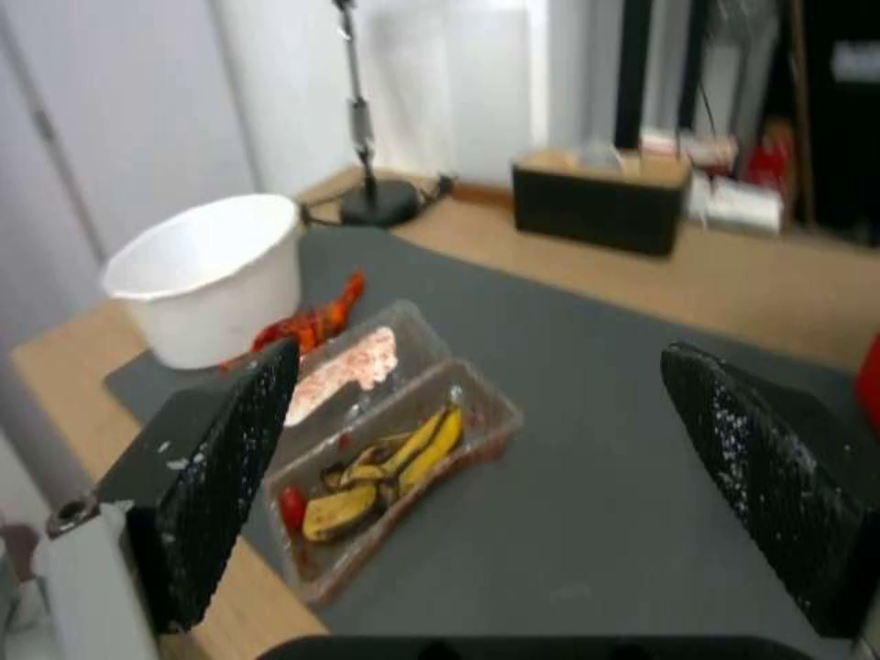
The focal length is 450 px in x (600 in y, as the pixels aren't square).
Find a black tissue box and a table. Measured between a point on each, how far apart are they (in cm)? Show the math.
Black tissue box: at (595, 196), depth ≈ 59.6 cm
Table: at (54, 367), depth ≈ 58.4 cm
Gap across the image ≈ 73.6 cm
Depth gap = 59.6 − 58.4 = 1.2 cm
Total distance = √(gap across the image² + depth gap²) = √(73.6² + 1.2²) = 73.6 cm
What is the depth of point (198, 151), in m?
1.170
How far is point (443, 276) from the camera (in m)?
0.615
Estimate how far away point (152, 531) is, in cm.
6.9
